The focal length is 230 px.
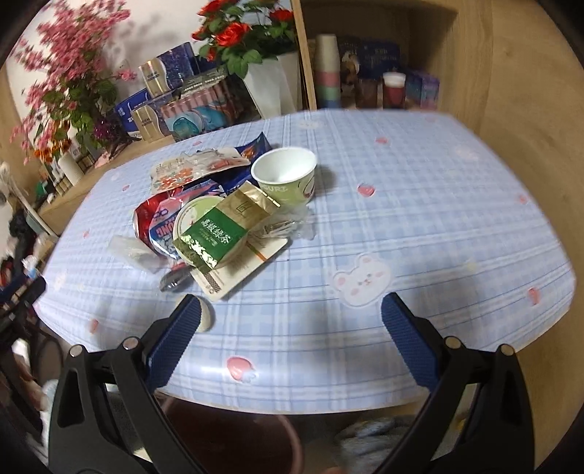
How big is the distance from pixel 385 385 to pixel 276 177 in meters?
0.290

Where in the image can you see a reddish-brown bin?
(237, 438)

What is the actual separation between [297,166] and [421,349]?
283 millimetres

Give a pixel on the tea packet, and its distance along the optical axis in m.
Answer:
(226,226), 0.228 m

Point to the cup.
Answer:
(287, 175)

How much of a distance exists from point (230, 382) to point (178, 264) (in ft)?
0.514

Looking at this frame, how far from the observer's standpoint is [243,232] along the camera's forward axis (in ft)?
0.740

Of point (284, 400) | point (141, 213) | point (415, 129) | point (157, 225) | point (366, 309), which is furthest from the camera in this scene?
point (415, 129)

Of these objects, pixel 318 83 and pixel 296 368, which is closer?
pixel 296 368

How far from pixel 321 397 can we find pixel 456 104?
739 millimetres

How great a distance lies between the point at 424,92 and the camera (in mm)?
505

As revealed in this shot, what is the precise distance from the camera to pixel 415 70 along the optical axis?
53.2cm

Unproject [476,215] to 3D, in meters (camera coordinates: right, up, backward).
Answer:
(0.269, 0.027, -0.246)

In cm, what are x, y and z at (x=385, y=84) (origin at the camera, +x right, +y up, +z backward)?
(25.9, 41.8, -48.4)

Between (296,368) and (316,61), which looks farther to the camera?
(316,61)

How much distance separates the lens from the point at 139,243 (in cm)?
24.6

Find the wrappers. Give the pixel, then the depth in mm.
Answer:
(197, 168), 330 mm

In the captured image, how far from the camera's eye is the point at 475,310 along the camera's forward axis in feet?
0.560

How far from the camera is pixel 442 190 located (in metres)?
0.285

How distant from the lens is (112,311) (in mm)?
236

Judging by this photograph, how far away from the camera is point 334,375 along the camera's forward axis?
16.8 cm
